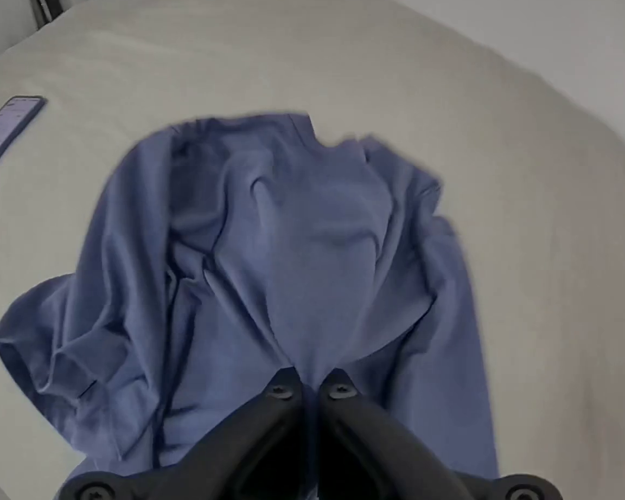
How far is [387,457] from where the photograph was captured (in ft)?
0.197

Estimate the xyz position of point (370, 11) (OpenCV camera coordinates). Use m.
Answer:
(0.130, -0.524, 0.535)

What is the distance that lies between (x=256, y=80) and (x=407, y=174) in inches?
7.85

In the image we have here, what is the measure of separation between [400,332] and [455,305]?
0.179 feet

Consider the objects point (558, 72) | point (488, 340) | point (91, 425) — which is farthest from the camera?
point (558, 72)

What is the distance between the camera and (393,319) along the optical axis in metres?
0.188

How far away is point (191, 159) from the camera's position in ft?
0.710

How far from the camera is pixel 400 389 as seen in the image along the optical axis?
167 mm

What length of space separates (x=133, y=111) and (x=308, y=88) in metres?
0.193

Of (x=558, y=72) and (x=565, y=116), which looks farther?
(x=558, y=72)

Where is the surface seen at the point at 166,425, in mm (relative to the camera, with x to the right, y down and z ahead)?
(-80, 97, 139)

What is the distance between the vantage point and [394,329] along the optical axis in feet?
0.608

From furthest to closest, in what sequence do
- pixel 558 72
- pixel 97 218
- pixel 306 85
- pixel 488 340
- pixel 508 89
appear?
pixel 558 72
pixel 508 89
pixel 306 85
pixel 488 340
pixel 97 218

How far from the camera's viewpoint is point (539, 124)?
43.0cm

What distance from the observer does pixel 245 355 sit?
165 mm

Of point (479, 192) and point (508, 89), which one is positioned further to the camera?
point (508, 89)

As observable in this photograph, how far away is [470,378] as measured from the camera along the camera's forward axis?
0.189 m

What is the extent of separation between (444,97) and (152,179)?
0.385 meters

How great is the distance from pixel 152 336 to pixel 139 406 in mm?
40

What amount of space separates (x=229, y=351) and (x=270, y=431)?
0.333ft

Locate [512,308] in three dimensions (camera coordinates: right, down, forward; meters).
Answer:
(0.175, 0.053, 0.231)

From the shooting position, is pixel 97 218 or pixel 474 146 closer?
pixel 97 218

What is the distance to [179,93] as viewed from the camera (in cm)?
28.0
